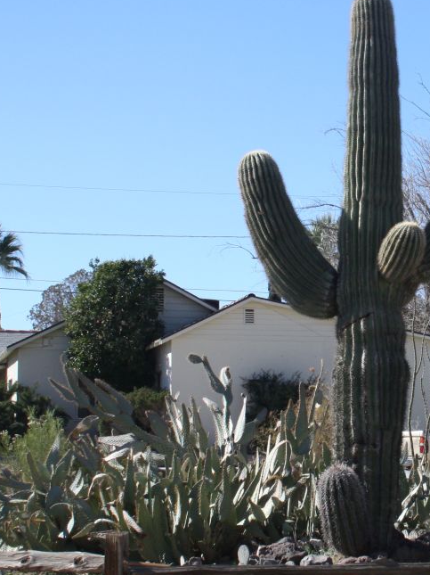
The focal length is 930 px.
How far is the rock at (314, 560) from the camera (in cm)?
731.2
